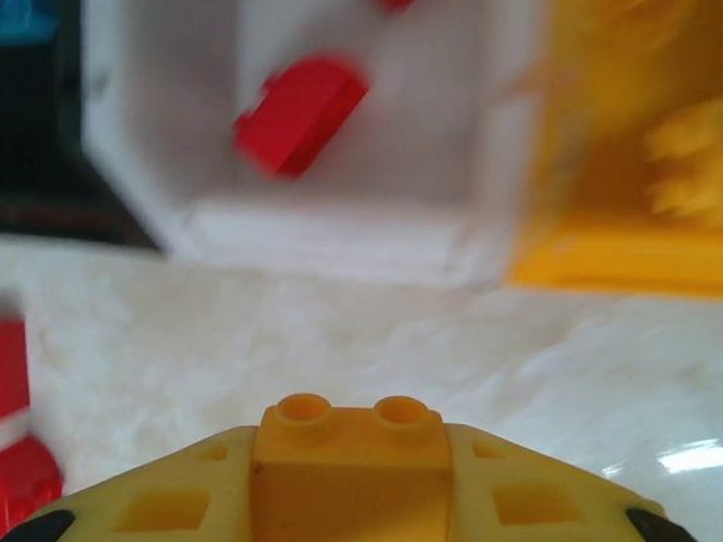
From where the picture was taken, the surface at x=136, y=419 is about 24.7 cm away.
The white container at x=315, y=221 appears at a camera distance of 17.0 cm.
The surface at x=5, y=488 sits deeper in the scene than the surface at x=483, y=509, by 16.9 cm.
Measured point to point, the orange-yellow lego at x=351, y=444 and the white container at x=315, y=221 are 10.0 cm apart.
For the surface at x=36, y=79 versus the orange-yellow lego at x=351, y=444, the deeper object is the surface at x=36, y=79.
